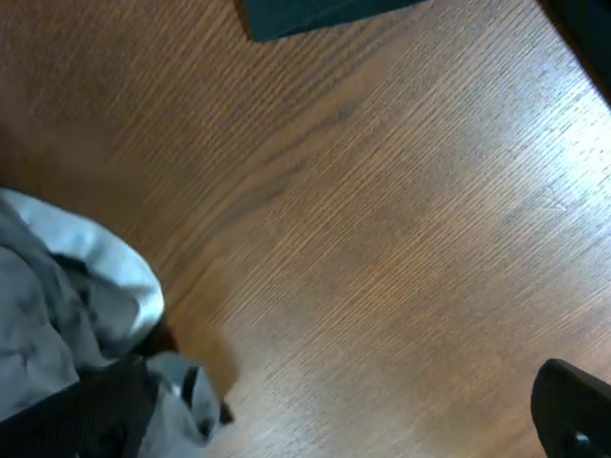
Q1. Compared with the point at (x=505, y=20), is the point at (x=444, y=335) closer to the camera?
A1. No

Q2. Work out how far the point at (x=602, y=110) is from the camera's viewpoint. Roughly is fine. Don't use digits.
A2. One hundred eighty-six millimetres

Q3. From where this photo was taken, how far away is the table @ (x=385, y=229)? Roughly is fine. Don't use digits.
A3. Two hundred sixteen millimetres

